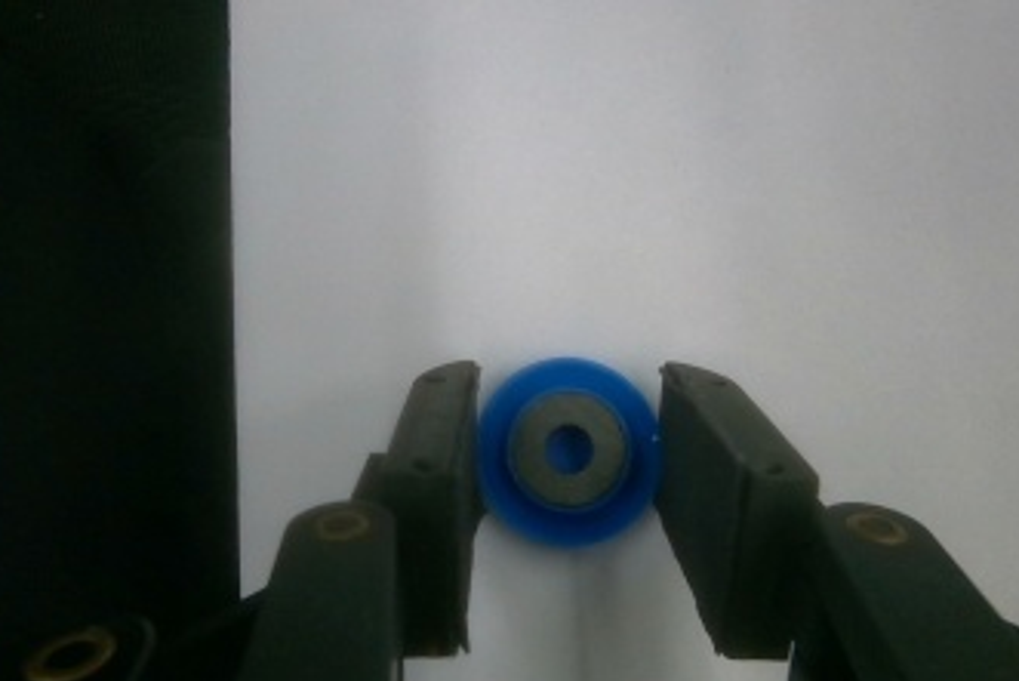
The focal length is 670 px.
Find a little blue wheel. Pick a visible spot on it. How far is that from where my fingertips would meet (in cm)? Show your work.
Where the fingertips would meet: pixel (559, 409), depth ≈ 11.2 cm
Little blue wheel: pixel (567, 454), depth ≈ 10.3 cm
Forward = object depth - fingertip depth = 10.3 - 11.2 = -0.9 cm
Right of the fingertips ≈ 0.1 cm
Down from the fingertips ≈ 0.6 cm
Distance = √(forward² + right² + down²) = √((-0.9)² + 0.1² + 0.6²) = 1.1 cm
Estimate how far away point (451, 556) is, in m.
0.071
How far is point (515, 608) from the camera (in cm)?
11.0
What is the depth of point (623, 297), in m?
0.115
